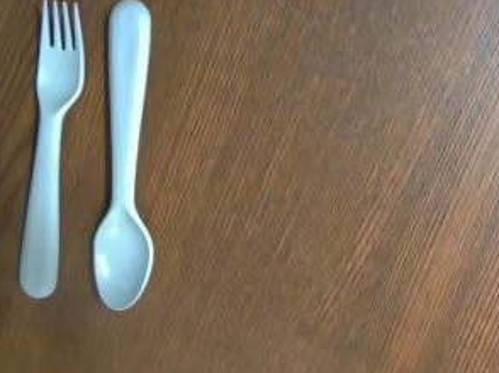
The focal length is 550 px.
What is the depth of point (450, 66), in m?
0.267
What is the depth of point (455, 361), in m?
0.290
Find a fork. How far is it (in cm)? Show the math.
Location: (60, 80)
Edges: (41, 298), (66, 4)
Size in pixels = √((66 − 41)² + (298 − 4)²) = 295 px
Physical size ≈ 15.9 cm
Distance = focal length × physical size / size in pixels = 550 × 15.9 / 295 = 29.6 cm
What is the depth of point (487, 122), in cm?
26.9
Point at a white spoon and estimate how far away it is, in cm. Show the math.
Location: (123, 241)
Edges: (123, 0), (123, 309)
Size in pixels = 309 − 0 = 309 px
Physical size ≈ 16.2 cm
Distance = focal length × physical size / size in pixels = 550 × 16.2 / 309 = 28.8 cm
